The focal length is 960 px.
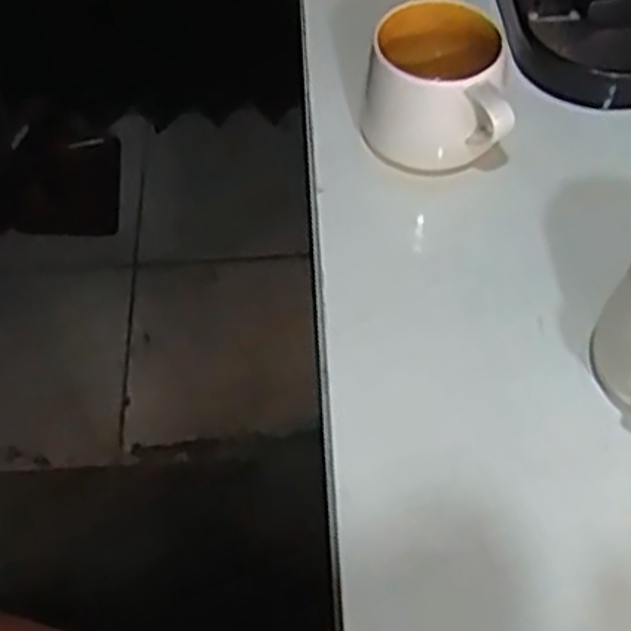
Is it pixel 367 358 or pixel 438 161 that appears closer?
pixel 367 358

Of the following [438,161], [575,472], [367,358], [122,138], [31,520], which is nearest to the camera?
[575,472]

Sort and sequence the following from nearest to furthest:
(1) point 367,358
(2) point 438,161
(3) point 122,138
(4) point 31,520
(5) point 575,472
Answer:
(5) point 575,472 < (1) point 367,358 < (2) point 438,161 < (4) point 31,520 < (3) point 122,138

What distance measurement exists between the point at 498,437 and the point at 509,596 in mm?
90

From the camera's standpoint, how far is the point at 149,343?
161.9 centimetres

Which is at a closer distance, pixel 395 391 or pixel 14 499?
pixel 395 391

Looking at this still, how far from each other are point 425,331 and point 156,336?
1.13 meters

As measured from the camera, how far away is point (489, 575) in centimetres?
45.1

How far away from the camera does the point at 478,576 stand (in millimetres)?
450

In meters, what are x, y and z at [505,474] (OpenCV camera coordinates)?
(0.097, 0.081, 0.492)

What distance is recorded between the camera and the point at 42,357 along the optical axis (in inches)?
65.01

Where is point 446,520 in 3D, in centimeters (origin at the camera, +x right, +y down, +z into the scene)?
(6.4, 10.0, 46.9)

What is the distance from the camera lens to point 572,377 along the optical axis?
520mm

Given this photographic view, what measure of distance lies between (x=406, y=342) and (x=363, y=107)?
157 millimetres

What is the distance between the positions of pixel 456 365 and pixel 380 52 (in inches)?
7.74

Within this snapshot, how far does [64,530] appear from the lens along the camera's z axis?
1.53 meters

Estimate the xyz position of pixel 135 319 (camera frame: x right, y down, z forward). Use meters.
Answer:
(-0.311, 0.008, 1.677)

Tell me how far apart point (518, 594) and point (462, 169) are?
0.881ft

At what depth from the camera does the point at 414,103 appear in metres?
0.57

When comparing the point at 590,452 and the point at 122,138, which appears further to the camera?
the point at 122,138

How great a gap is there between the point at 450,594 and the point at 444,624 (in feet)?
0.05

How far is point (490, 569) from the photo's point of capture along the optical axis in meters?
0.45

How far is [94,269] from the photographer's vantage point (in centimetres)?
174.7
